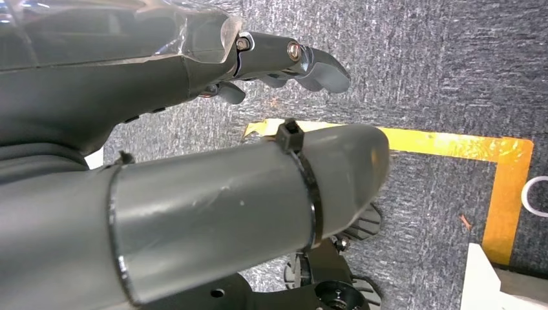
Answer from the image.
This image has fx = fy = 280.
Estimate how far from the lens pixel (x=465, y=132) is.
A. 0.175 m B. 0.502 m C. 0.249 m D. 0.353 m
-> B
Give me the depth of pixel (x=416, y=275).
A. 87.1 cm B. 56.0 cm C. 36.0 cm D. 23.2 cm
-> B
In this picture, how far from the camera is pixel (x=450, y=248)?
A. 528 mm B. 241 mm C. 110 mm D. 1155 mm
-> A
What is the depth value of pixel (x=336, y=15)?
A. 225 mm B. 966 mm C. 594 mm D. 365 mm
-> C
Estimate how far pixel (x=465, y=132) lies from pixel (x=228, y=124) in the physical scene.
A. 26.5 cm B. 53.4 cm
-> B
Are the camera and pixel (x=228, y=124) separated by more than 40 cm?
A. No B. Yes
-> B
